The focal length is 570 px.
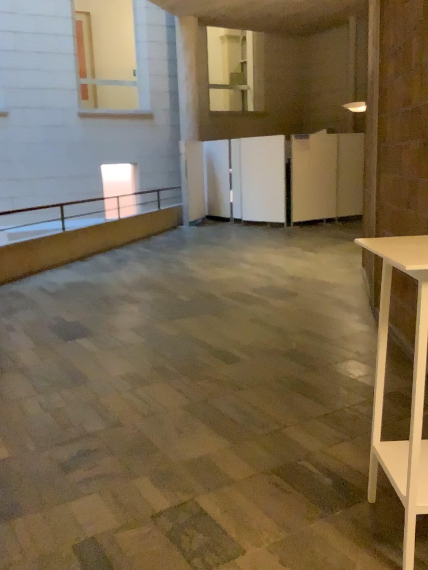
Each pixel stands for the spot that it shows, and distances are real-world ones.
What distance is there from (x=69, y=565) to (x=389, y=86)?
4090mm

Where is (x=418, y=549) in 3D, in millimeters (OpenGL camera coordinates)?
(793, -1026, -2224)

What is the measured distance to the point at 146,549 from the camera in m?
2.28

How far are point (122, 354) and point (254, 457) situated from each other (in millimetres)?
1912

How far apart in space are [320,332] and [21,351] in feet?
8.23

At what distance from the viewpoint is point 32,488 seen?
8.98ft

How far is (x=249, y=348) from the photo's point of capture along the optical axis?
4565 millimetres

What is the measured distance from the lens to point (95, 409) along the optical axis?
11.7ft

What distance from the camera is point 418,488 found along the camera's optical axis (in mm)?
2108

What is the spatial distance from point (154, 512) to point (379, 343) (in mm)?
1221

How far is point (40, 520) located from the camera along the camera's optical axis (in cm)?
250

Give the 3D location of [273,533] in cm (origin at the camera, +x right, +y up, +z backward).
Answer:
(24, -102, -234)

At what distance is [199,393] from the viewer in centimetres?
375

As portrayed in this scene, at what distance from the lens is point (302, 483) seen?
2.68m

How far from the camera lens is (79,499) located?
2635mm

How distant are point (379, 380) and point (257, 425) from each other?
1.06m

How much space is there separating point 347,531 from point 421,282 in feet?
3.73

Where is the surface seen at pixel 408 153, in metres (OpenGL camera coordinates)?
(1.49, 1.02, -4.33)
